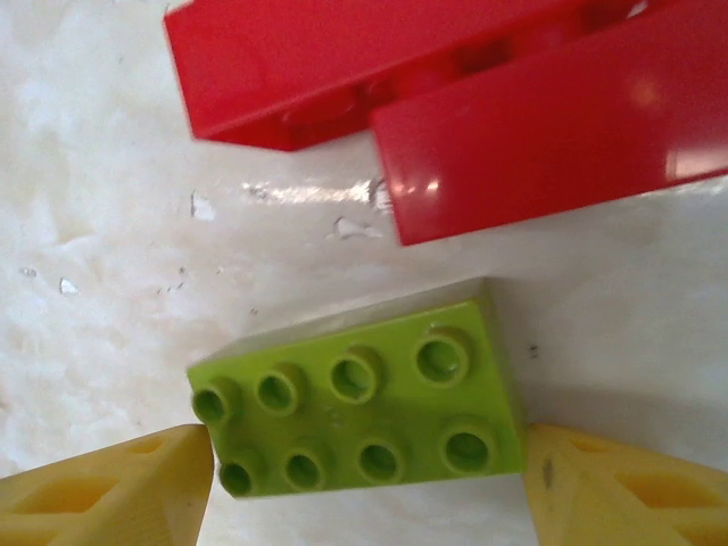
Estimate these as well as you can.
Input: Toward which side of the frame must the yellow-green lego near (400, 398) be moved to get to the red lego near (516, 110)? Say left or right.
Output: right
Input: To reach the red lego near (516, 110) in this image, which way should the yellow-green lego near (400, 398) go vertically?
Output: up
